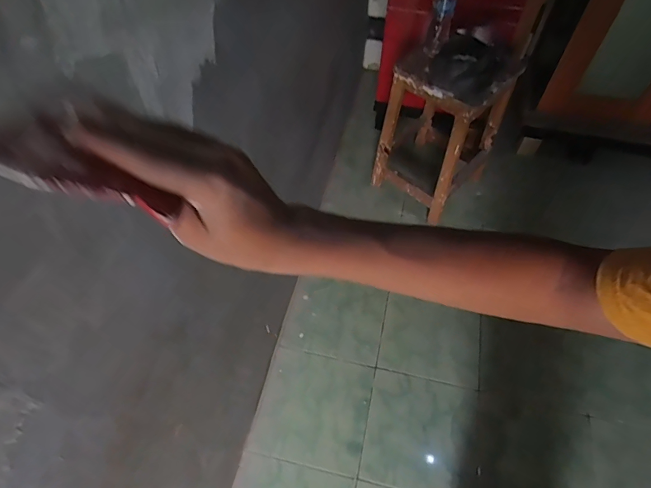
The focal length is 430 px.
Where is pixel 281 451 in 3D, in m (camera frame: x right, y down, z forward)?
(-0.115, 0.546, 1.117)

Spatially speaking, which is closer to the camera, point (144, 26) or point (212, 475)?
point (144, 26)

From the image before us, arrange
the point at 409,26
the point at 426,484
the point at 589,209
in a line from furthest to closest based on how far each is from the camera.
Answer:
1. the point at 589,209
2. the point at 409,26
3. the point at 426,484

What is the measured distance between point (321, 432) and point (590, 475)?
70.4cm

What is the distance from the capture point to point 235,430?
102.0cm

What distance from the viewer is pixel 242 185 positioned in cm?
27.9

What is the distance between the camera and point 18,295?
0.327 metres

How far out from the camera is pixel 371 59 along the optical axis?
6.720 feet

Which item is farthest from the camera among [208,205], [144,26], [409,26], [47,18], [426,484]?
[409,26]

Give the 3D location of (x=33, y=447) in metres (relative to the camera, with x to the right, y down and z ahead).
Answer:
(-0.256, 0.179, 0.373)

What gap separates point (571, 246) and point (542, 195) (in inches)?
56.22

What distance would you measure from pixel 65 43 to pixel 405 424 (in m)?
1.143

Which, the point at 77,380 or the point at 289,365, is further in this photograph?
the point at 289,365

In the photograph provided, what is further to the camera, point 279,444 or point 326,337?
point 326,337

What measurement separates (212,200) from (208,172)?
0.057 ft

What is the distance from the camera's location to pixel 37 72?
0.986ft

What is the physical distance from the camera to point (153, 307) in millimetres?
564

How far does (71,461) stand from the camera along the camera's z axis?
1.414 ft

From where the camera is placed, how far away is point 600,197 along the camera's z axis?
5.331 feet

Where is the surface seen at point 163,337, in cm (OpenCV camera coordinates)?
(-22.6, 13.0, 59.5)

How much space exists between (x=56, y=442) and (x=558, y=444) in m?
1.207

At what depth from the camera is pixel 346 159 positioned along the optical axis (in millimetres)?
1858

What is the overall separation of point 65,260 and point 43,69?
0.511 ft
